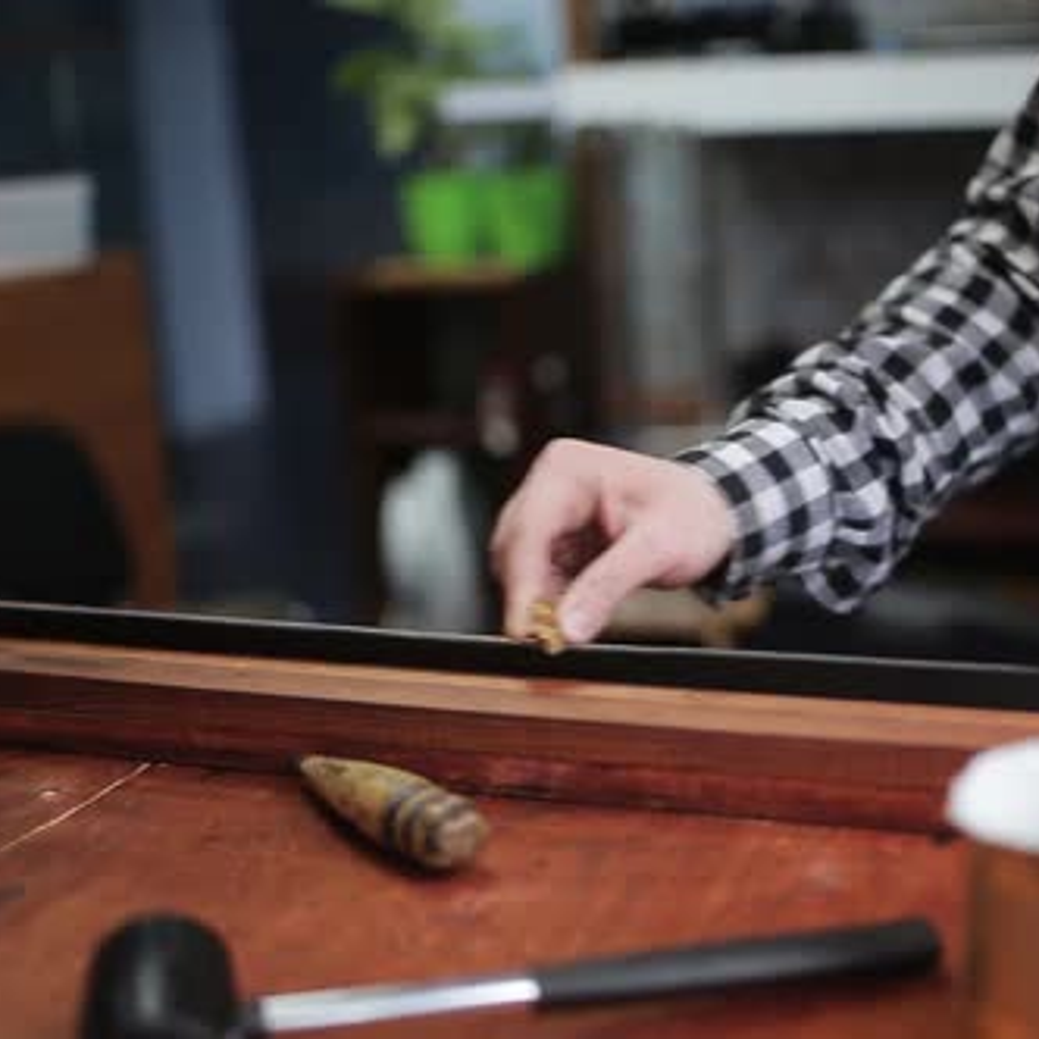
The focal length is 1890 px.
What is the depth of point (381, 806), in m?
0.948
